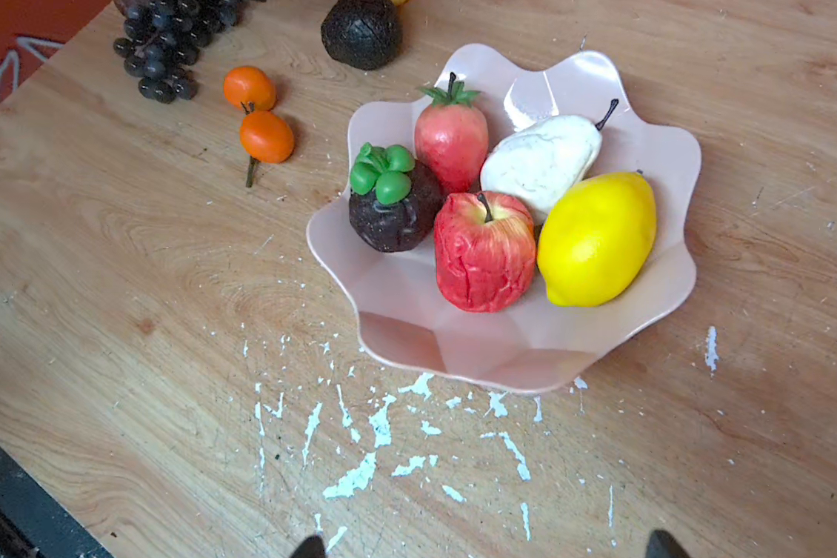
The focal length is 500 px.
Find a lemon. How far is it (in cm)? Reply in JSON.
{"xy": [596, 240], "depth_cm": 28.9}
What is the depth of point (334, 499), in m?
0.32
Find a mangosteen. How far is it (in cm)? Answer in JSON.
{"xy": [395, 213], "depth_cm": 31.4}
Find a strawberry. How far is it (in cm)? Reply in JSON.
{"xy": [452, 140], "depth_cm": 33.7}
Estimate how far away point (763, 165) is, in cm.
38.4
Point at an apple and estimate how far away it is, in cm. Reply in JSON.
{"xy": [483, 252], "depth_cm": 30.1}
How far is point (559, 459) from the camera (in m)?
0.31
